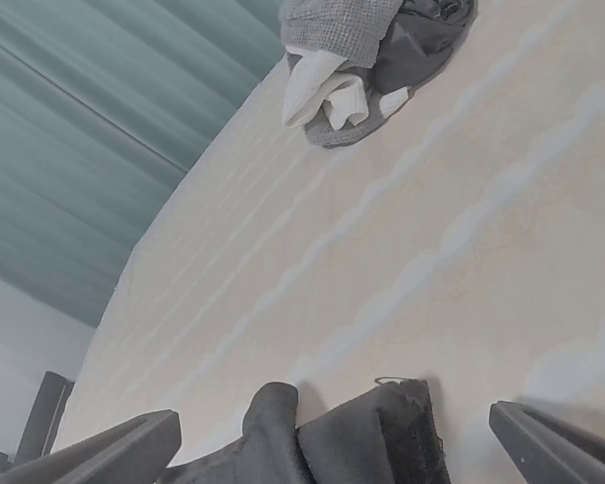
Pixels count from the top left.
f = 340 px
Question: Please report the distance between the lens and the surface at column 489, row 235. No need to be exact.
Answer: 13 centimeters

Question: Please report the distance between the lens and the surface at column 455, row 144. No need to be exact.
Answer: 18 centimeters

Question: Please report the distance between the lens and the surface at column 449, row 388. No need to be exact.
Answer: 11 centimeters

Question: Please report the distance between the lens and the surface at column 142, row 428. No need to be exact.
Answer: 8 centimeters

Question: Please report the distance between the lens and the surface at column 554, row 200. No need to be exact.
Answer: 11 centimeters

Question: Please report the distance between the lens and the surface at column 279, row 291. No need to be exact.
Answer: 25 centimeters

